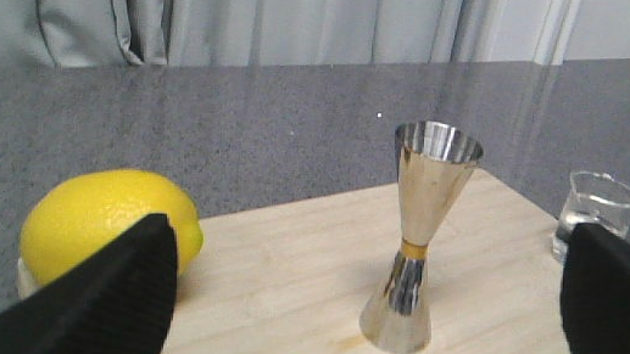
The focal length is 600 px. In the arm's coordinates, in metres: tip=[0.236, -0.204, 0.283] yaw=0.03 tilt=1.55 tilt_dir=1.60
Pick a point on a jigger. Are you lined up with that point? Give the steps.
Jigger: at (436, 156)
Spot straight below the gripper: below the image
Offset right in the image ≈ 0.049 m
Offset up in the image ≈ 0.186 m
Image right, in the arm's axes = (cos(yaw), sin(yaw)) = (cos(0.03), sin(0.03)) = (1.000, 0.030)
Image up, in the arm's axes = (-sin(yaw), cos(yaw)) = (-0.030, 1.000)
Move = offset right * image right + offset up * image up = 0.049 * (1.000, 0.030) + 0.186 * (-0.030, 1.000) = (0.043, 0.187) m
Goal = tip + move = (0.236, -0.204) + (0.043, 0.187) = (0.279, -0.017) m
Distance to move = sqrt(0.043^2 + 0.187^2) = 0.192 m
Lined up (within 0.02 m)? 0.192 >= 0.02, so no
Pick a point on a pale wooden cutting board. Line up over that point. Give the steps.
Pale wooden cutting board: at (282, 280)
Spot straight below the gripper: below the image
Offset right in the image ≈ -0.023 m
Offset up in the image ≈ 0.199 m
Image right, in the arm's axes = (cos(yaw), sin(yaw)) = (cos(0.03), sin(0.03)) = (1.000, 0.030)
Image up, in the arm's axes = (-sin(yaw), cos(yaw)) = (-0.030, 1.000)
Move = offset right * image right + offset up * image up = -0.023 * (1.000, 0.030) + 0.199 * (-0.030, 1.000) = (-0.029, 0.198) m
Goal = tip + move = (0.236, -0.204) + (-0.029, 0.198) = (0.207, -0.006) m
Distance to move = sqrt((-0.029)^2 + 0.198^2) = 0.200 m
Lined up already (within 0.02 m)? 0.200 >= 0.02, so no
